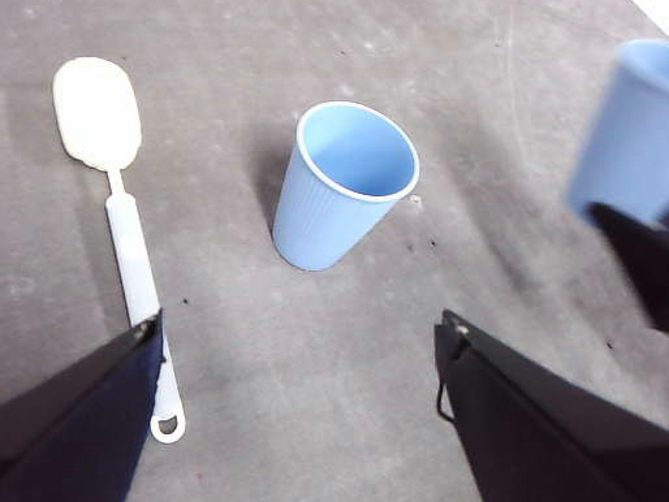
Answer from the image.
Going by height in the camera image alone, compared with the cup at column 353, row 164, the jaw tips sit lower.
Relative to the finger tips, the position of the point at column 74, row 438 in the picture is lower.
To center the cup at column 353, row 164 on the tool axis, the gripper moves 0.04 m to the right and 0.05 m down.
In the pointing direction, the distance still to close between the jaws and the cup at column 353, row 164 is 0.32 m.
